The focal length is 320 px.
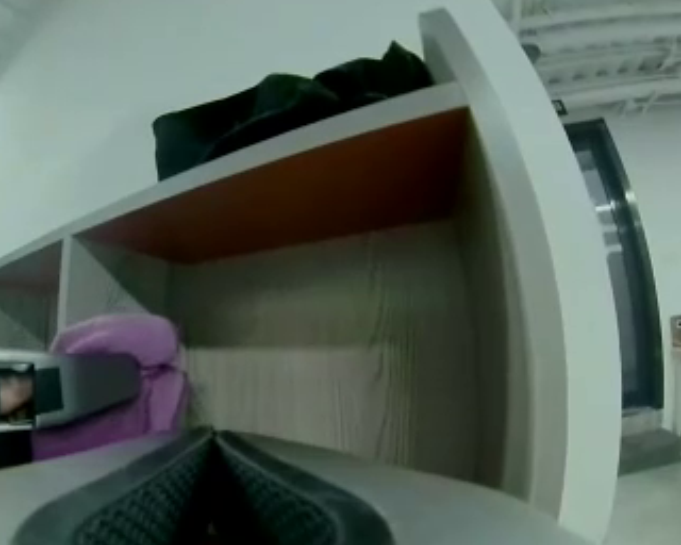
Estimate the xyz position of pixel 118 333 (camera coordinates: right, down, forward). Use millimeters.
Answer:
(-123, 37, 149)

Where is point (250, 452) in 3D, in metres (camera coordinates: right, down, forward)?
(-0.024, 0.054, 0.086)

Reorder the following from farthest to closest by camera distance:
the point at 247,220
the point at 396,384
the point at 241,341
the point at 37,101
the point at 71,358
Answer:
the point at 37,101 > the point at 241,341 > the point at 396,384 > the point at 247,220 > the point at 71,358

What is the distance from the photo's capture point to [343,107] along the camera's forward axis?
153 mm

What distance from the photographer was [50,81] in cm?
50.7

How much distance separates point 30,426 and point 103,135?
48.0 cm

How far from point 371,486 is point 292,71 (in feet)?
1.135

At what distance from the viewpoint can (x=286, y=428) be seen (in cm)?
24.7

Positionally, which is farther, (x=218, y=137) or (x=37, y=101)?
(x=37, y=101)

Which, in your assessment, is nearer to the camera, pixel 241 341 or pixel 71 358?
pixel 71 358

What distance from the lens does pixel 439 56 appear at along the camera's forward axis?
0.433 ft

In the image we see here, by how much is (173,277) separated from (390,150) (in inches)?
9.26

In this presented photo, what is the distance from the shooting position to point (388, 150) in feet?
0.463

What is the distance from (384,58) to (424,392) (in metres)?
0.220

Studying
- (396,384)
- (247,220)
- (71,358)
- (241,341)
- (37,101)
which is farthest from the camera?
(37,101)

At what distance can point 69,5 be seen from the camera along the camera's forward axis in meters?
0.603

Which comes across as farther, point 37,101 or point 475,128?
point 37,101

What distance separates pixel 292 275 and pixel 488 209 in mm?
171

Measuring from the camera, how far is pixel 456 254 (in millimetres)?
240

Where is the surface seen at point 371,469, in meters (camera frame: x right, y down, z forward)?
(0.011, 0.052, 0.082)

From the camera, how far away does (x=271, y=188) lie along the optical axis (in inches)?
6.30

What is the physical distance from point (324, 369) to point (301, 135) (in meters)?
0.178

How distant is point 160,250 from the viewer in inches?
9.29
